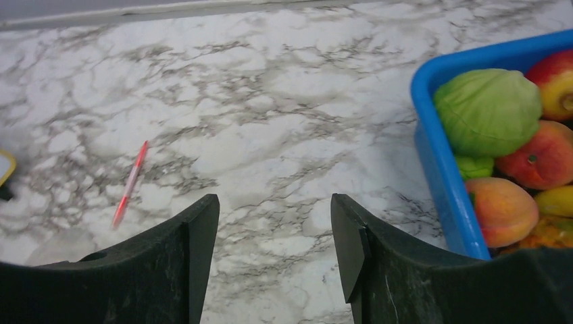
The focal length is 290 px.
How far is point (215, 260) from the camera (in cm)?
40.2
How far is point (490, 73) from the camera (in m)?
0.286
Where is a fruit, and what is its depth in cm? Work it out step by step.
Location: (504, 205)
Endpoints: (494, 177), (516, 241)
Size in the image = √((516 - 494)² + (241 - 177)²) = 68 px
Actual size ≈ 6.4 cm
Depth = focal length × actual size / size in the image = 290 × 6.4 / 68 = 27.3 cm
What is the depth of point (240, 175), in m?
0.436
